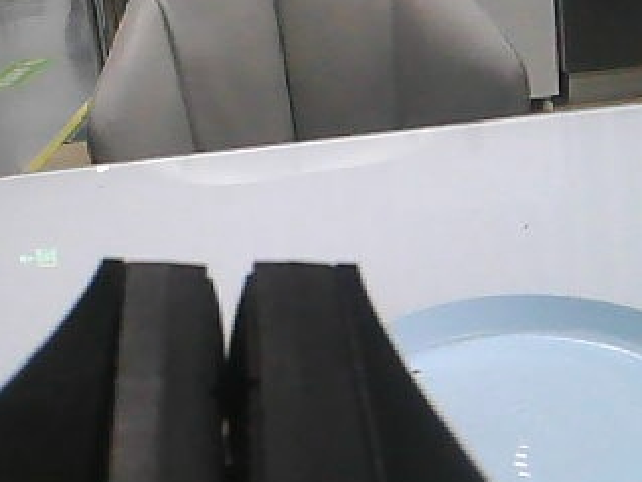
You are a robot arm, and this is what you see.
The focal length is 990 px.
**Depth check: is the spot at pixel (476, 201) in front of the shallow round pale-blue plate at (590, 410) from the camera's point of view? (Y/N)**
N.

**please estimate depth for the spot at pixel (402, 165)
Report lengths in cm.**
Around 84.2 centimetres.

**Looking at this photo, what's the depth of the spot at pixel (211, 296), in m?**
Around 0.109 metres.

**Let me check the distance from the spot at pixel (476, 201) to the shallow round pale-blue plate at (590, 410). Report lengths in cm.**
Around 27.8 centimetres.

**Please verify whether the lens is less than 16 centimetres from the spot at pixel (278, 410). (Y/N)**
Y.

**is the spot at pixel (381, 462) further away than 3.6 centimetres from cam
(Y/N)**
Y.

